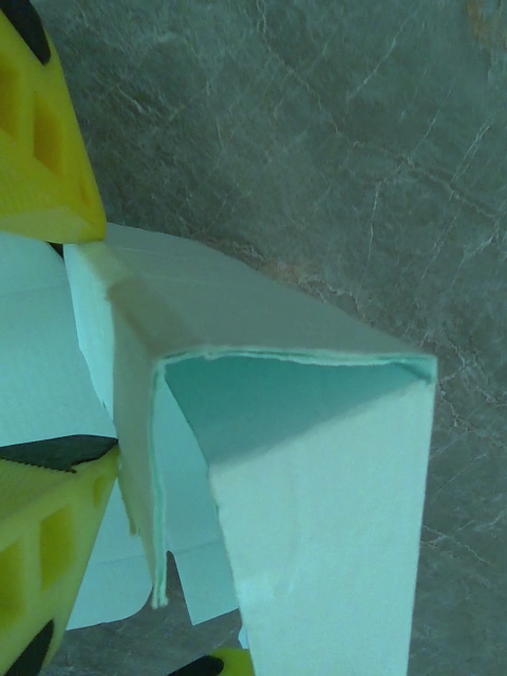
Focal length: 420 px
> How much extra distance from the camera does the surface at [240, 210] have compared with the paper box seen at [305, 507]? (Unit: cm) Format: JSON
{"result_cm": 8.1}
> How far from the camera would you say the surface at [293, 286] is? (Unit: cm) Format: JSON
{"result_cm": 15.8}
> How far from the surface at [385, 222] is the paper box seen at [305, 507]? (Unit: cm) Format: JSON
{"result_cm": 12.1}
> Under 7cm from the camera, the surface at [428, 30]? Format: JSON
{"result": false}
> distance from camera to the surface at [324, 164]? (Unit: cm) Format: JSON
{"result_cm": 14.1}
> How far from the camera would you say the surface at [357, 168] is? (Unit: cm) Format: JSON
{"result_cm": 14.3}
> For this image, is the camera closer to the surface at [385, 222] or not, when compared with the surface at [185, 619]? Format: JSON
{"result": true}
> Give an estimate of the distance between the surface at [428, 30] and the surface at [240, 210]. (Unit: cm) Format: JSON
{"result_cm": 8.0}
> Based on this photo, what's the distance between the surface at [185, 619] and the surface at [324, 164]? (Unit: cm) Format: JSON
{"result_cm": 25.0}
